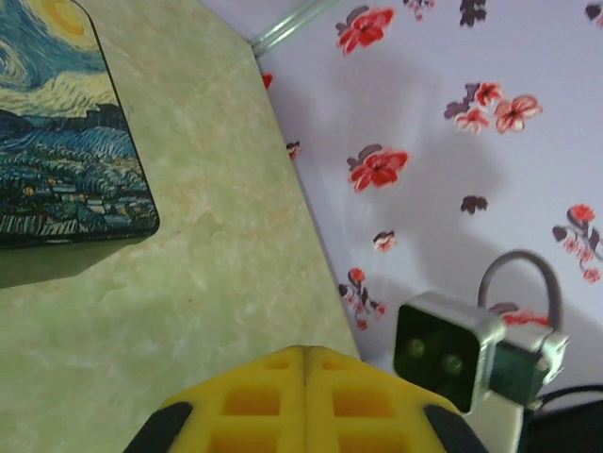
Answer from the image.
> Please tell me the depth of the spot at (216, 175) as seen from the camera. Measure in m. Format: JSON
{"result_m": 0.479}
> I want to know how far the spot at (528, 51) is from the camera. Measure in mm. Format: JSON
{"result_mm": 602}
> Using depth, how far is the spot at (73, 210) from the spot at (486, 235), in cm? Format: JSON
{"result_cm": 61.2}
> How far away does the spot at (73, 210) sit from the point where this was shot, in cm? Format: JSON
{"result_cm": 19.4}
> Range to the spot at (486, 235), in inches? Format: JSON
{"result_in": 24.6}
